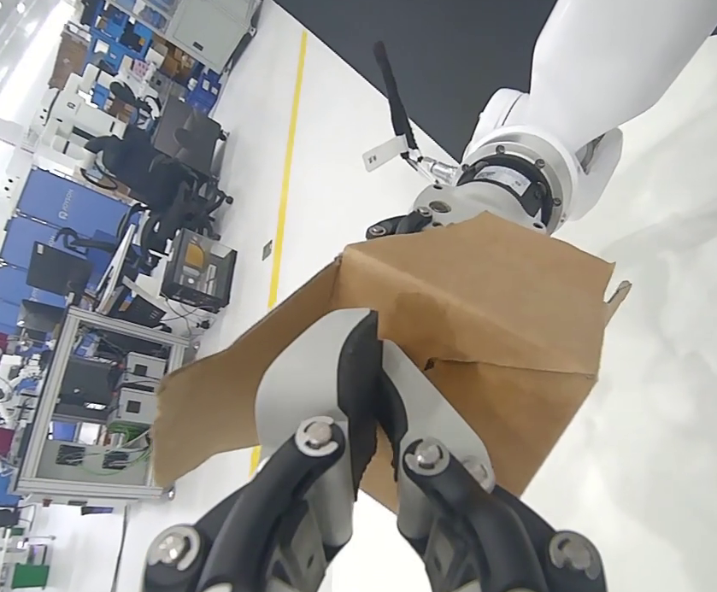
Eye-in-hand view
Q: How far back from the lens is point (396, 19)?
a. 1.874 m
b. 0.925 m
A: b.
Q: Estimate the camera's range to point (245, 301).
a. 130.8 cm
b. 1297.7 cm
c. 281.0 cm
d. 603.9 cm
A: c.
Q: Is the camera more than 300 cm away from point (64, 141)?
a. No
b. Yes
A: b.
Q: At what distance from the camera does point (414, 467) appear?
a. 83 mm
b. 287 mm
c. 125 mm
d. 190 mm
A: a.
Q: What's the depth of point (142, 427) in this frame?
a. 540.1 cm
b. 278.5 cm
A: b.
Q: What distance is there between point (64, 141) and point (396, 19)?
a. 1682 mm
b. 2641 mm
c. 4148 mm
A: c.
